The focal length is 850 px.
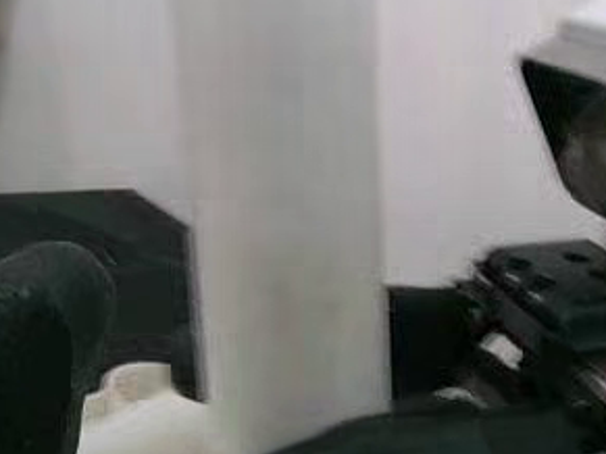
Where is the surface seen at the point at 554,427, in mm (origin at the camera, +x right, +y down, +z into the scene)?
(49, 39, 165)

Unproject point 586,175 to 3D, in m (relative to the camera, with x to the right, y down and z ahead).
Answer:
(0.068, -0.012, 0.201)

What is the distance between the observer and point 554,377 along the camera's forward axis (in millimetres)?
180

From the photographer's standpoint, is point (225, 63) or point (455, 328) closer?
point (225, 63)

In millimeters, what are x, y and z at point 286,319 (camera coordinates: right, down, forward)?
(-3, 18, 163)

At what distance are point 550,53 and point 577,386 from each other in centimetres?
7.7

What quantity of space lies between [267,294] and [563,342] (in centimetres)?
6.3

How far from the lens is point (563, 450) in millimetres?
163

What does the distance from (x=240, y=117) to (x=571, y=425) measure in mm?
88

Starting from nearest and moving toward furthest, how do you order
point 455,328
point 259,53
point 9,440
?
point 9,440, point 259,53, point 455,328

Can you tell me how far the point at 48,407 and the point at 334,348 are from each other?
9.1 cm

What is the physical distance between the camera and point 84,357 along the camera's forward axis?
3.55 inches

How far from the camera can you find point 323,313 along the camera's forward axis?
0.164m

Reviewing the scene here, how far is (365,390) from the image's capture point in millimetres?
171

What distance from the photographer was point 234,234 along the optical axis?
16.2cm

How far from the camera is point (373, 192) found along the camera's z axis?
168 mm

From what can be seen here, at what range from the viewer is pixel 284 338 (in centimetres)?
16.4

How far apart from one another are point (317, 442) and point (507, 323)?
6.4cm

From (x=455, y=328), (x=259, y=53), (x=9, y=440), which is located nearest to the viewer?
(x=9, y=440)

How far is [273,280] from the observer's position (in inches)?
6.37

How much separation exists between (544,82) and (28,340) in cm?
15.2

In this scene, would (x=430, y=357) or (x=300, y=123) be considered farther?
(x=430, y=357)
